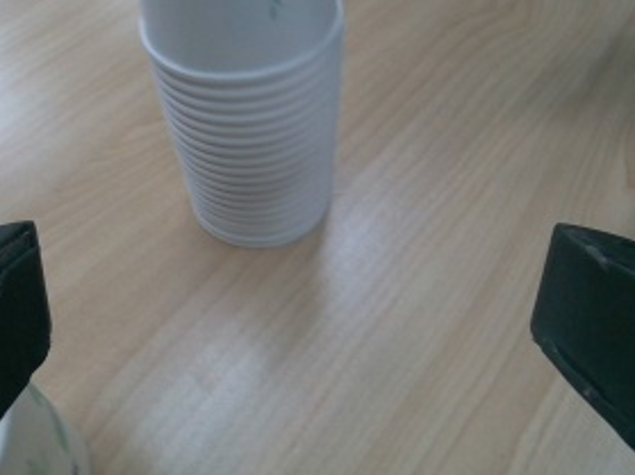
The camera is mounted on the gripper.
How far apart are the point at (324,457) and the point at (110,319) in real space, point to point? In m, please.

0.110 m

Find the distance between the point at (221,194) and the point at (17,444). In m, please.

0.122 m

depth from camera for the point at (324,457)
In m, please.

0.185 m

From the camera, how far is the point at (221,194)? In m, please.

0.206 m

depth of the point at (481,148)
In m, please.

0.275 m

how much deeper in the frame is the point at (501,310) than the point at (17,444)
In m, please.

0.112 m

